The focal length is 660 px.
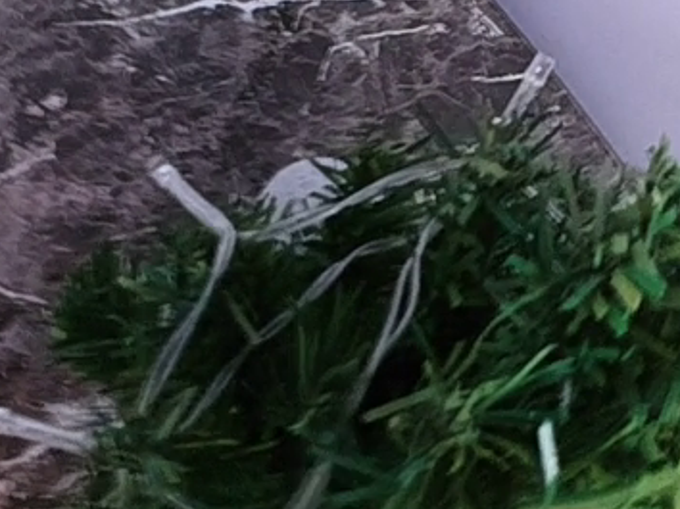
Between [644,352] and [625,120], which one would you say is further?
[625,120]

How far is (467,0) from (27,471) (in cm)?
55.2

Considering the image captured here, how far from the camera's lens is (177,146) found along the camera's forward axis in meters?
0.391

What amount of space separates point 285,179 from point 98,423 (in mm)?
193

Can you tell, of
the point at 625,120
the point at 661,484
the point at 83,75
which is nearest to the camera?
the point at 661,484

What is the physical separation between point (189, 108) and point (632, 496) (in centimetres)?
37.4

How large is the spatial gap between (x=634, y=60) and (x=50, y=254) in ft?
1.903

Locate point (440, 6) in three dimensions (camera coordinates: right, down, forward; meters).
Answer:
(0.093, -0.230, 0.578)

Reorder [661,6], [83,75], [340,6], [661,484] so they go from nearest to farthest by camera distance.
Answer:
1. [661,484]
2. [83,75]
3. [340,6]
4. [661,6]

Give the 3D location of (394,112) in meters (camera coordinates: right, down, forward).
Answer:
(0.041, -0.107, 0.490)

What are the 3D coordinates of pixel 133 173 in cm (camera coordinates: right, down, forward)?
(-12.1, -4.6, 37.0)

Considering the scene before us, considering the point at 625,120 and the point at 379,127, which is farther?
the point at 625,120

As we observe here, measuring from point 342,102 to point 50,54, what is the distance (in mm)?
208

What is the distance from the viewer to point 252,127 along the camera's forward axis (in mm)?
422

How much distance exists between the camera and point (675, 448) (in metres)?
0.084

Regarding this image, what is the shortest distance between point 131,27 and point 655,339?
405 millimetres

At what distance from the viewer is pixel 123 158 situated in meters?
0.371

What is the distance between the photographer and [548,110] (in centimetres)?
58.8

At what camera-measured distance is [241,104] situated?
1.399 feet

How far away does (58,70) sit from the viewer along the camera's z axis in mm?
372

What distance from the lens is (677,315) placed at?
94 mm

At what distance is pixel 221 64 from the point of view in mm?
432

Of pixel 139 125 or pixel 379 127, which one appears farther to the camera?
pixel 379 127
